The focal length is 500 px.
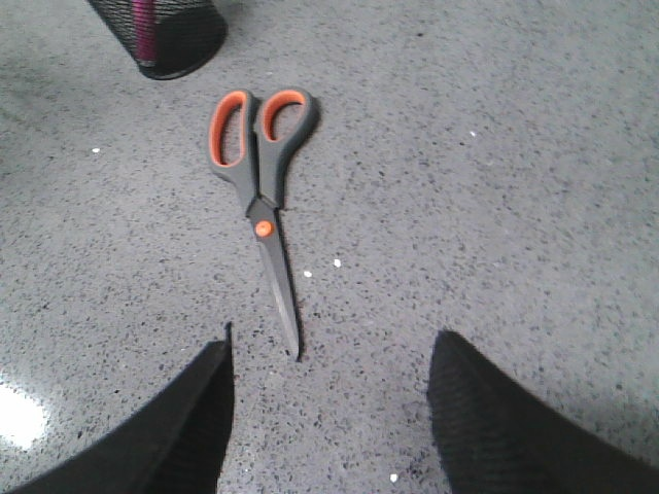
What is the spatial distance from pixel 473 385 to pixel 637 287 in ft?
0.602

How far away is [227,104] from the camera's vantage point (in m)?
0.357

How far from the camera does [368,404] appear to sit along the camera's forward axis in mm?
238

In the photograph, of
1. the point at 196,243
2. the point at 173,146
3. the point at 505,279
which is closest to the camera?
the point at 505,279

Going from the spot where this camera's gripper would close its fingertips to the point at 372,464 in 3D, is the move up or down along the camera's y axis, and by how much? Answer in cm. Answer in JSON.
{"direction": "down", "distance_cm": 6.9}

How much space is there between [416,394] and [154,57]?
330 millimetres

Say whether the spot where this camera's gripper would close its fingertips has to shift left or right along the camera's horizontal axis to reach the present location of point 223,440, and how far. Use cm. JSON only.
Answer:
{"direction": "left", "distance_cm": 2.3}

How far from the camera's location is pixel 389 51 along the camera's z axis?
35.2 cm

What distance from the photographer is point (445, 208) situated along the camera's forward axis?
0.278 meters

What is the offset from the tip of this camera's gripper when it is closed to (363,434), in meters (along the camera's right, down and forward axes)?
(0.013, 0.059, 0.114)

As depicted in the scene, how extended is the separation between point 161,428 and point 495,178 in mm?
240

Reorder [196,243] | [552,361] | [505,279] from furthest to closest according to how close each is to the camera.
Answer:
[196,243]
[505,279]
[552,361]

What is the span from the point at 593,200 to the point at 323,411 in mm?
171

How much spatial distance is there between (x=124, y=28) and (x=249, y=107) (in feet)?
0.433

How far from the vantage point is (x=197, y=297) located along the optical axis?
0.293 m

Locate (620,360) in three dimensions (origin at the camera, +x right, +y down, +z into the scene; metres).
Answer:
(0.123, 0.053, 0.219)

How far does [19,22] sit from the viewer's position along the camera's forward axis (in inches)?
20.39

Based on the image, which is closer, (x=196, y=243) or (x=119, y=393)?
(x=119, y=393)

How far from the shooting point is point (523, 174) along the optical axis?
27.6 cm

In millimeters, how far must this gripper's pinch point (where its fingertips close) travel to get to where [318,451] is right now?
134

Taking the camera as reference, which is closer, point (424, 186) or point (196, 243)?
point (424, 186)

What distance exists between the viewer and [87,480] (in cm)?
6.5

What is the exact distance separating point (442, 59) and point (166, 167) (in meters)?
0.202

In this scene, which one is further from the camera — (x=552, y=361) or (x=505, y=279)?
(x=505, y=279)

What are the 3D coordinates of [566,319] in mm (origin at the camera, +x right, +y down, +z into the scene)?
(107, 38, 233)

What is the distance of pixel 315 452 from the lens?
0.233 m

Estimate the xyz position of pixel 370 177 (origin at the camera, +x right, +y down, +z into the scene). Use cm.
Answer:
(2.2, -3.5, 30.3)
